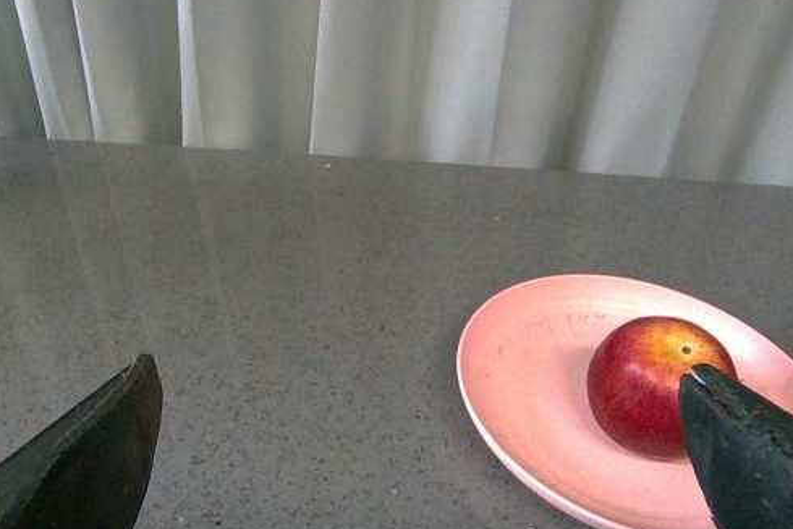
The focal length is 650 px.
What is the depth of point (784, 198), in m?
0.680
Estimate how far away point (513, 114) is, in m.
0.697
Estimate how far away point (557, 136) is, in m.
0.722
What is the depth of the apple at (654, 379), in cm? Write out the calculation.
Actual span ≈ 8.1 cm
Endpoints: (613, 440), (693, 324)
Span in the image = √((693 − 613)² + (440 − 324)²) = 141 px
Distance = focal length × actual span ÷ span in the image = 650 × 8.1 ÷ 141 = 37.3 cm
